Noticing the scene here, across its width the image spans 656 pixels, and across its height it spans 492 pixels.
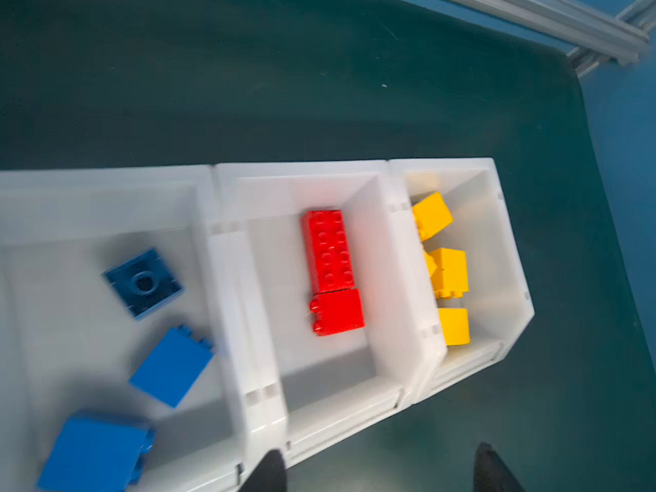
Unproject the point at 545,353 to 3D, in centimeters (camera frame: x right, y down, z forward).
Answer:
(26.3, 12.1, 37.7)

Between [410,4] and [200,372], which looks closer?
[200,372]

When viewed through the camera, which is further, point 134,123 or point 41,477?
point 134,123

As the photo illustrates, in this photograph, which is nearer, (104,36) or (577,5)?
(104,36)

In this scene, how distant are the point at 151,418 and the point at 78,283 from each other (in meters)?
0.090

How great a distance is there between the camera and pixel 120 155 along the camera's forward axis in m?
0.263

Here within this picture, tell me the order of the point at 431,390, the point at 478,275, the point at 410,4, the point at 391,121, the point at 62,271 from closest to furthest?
the point at 62,271
the point at 431,390
the point at 478,275
the point at 391,121
the point at 410,4

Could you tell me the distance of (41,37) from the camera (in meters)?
0.263

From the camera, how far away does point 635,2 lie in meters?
0.436

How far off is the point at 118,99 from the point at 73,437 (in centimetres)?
20.2

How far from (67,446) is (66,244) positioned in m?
0.108

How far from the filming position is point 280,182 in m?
0.228

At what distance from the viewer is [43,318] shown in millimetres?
228

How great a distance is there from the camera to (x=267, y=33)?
0.324m

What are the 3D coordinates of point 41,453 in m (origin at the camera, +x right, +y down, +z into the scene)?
(-0.154, 0.106, 0.214)

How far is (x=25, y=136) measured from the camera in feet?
0.813

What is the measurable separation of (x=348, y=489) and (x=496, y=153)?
376 mm

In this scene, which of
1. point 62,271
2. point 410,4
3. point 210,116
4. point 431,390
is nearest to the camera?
point 62,271

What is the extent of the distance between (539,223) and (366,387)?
31.4 cm

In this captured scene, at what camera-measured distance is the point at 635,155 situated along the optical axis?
469mm

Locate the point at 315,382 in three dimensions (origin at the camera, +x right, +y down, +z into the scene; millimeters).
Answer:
(-8, 101, 276)

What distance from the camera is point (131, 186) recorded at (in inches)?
7.58

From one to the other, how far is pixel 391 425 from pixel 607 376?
1.123 feet
